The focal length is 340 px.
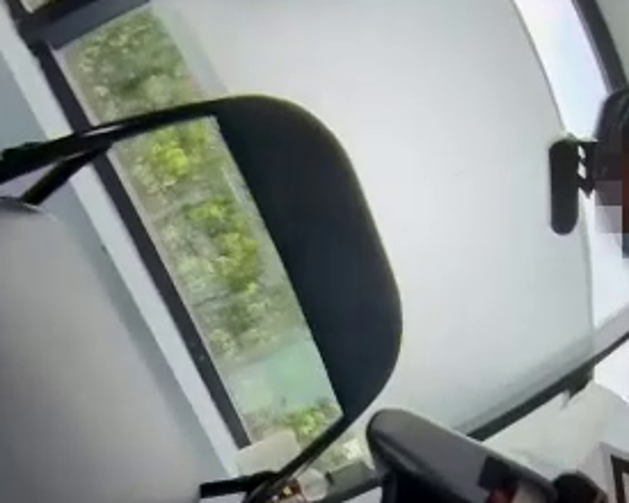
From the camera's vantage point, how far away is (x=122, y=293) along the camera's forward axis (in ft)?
1.794

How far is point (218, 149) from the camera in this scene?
0.967m

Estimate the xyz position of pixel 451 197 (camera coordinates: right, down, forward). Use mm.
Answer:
(421, -174, 1161)

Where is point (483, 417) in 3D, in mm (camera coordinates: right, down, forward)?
(645, 537, 1191)

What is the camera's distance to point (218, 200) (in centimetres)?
98.4

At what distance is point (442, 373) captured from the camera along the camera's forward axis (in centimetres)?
118.9

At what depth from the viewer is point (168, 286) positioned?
2.711 ft

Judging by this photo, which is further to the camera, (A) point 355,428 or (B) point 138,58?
(A) point 355,428

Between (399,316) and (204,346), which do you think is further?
(204,346)

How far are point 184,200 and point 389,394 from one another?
0.887 metres

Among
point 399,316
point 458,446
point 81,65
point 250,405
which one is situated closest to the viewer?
point 458,446

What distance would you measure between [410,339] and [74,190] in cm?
102.1

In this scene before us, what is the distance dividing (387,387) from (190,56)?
1134 millimetres

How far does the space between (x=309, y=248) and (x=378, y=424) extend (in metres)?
0.285

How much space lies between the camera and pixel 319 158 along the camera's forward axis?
1.583 ft

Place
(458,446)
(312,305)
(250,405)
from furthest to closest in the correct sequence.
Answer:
(250,405) > (312,305) > (458,446)

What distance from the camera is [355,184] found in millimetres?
530

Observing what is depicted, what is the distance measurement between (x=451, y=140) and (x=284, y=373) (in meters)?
0.897

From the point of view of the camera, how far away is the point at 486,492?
0.158 m

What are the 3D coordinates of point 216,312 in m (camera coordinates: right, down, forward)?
(-0.286, 0.174, 1.005)

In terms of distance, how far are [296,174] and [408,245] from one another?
730mm

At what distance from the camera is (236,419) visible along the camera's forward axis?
0.912m

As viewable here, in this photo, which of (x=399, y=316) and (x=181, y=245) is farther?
(x=181, y=245)
